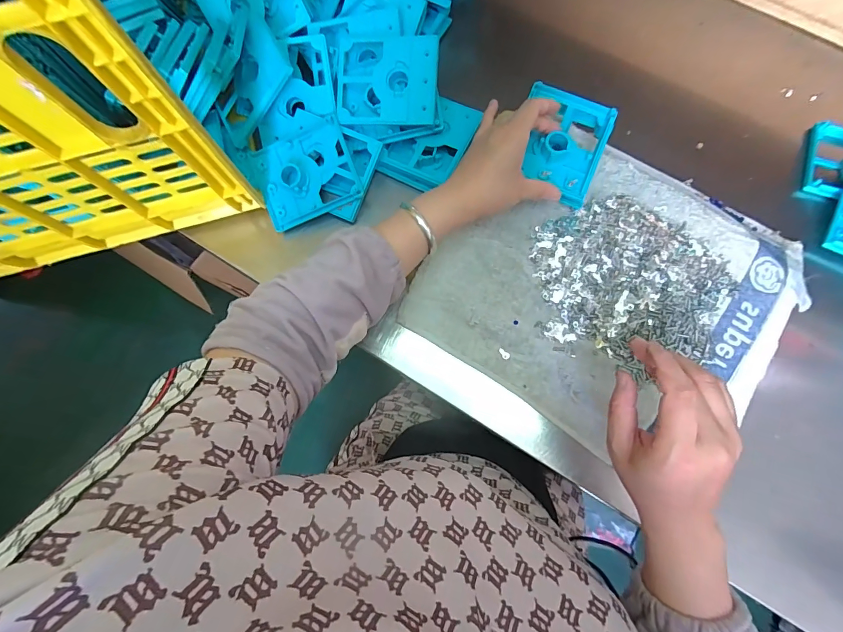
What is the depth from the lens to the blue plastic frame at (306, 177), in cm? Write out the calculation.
Edge pixels: (252, 186), (347, 148)
Actual span across the line of sight ≈ 12.1 cm
Apparent span = √((347 - 252)² + (186 - 148)²) = 102 px
Focal length ≈ 390 px
Distance = focal length · actual span / apparent span = 390 · 12.1 / 102 = 46.3 cm
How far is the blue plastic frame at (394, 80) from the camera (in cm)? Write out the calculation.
Edge pixels: (337, 80), (437, 80)
Actual span across the line of sight ≈ 11.5 cm
Apparent span = 437 - 337 = 100 px
Distance = focal length · actual span / apparent span = 390 · 11.5 / 100 = 44.9 cm
